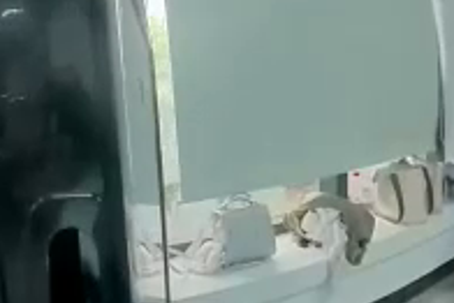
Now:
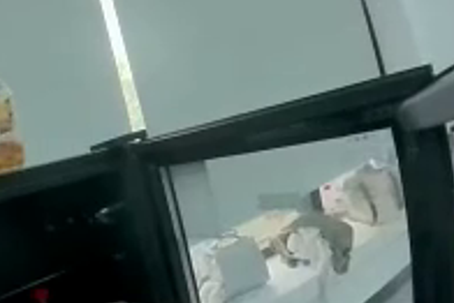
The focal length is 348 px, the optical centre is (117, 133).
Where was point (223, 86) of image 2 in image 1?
[264, 46]
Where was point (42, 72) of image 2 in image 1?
hidden
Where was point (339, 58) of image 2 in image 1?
[399, 46]
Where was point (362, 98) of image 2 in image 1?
moved
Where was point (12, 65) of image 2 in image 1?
out of view
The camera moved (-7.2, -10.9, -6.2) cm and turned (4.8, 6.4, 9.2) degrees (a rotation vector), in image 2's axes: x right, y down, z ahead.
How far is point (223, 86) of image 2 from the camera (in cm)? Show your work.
Same point in image 1: (264, 46)
Lens distortion: too large to triangulate
Estimated depth ~ 142.6 cm
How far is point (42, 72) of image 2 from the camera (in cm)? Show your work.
Same point in image 1: hidden, so can't triangulate
Estimated depth ~ 118.8 cm
